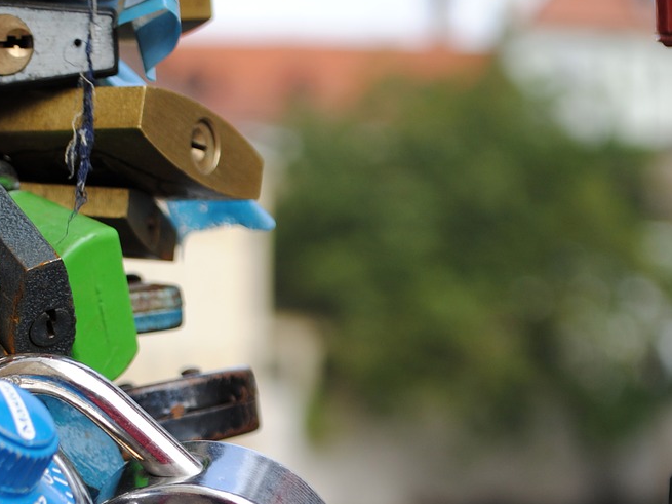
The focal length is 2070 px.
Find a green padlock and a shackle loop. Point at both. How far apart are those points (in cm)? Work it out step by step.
Green padlock: pixel (89, 282), depth ≈ 39.3 cm
Shackle loop: pixel (100, 409), depth ≈ 36.1 cm
Gap across the image ≈ 2.6 cm
Depth gap = 39.3 - 36.1 = 3.2 cm
Distance = √(gap across the image² + depth gap²) = √(2.6² + 3.2²) = 4.1 cm
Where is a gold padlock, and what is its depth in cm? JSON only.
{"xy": [124, 141], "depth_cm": 41.2}
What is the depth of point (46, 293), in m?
0.375
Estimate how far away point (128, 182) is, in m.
0.440
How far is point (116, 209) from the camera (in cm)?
43.5
